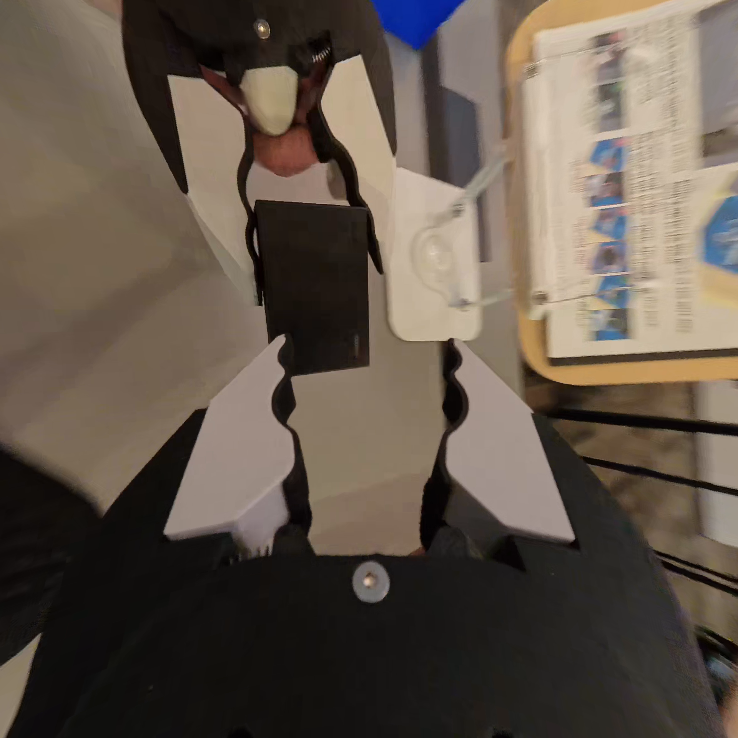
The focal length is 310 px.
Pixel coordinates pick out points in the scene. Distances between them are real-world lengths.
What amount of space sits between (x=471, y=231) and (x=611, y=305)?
268mm

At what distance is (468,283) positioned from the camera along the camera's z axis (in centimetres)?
46.8

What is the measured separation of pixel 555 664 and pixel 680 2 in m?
0.45

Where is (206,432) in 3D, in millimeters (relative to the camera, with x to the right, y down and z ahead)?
(-43, 17, 82)

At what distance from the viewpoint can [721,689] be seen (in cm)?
142.7

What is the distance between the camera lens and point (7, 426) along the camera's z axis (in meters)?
0.22

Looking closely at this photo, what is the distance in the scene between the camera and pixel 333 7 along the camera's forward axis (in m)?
0.13

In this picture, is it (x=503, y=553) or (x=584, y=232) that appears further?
(x=584, y=232)

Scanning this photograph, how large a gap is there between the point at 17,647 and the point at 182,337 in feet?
0.77

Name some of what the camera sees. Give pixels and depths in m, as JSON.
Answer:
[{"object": "switch", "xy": [315, 279], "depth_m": 0.154}]

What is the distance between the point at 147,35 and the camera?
4.54 inches

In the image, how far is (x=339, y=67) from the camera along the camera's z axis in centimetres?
13.4

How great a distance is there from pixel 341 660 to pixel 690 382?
4655 mm

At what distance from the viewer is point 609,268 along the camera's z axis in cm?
26.3

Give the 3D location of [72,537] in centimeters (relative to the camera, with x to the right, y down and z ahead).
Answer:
(-21.3, 12.1, 22.2)

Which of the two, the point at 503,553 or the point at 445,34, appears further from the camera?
the point at 445,34

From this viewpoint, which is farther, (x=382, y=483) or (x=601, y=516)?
(x=382, y=483)

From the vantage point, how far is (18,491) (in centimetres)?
21.0
